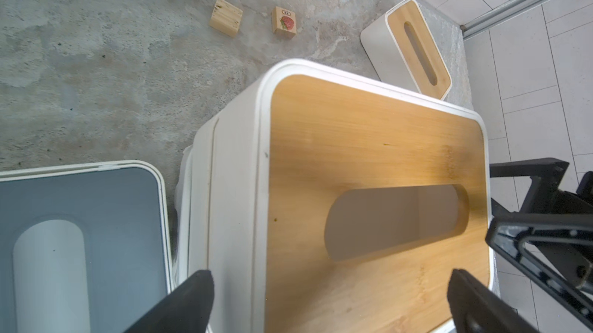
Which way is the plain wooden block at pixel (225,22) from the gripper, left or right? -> Left
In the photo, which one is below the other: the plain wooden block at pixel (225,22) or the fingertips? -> The fingertips
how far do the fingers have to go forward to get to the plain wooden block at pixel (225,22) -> 9.6 inches
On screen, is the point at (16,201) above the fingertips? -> Yes
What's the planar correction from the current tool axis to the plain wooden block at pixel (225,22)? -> 4.8 inches to the left and 2.7 inches up
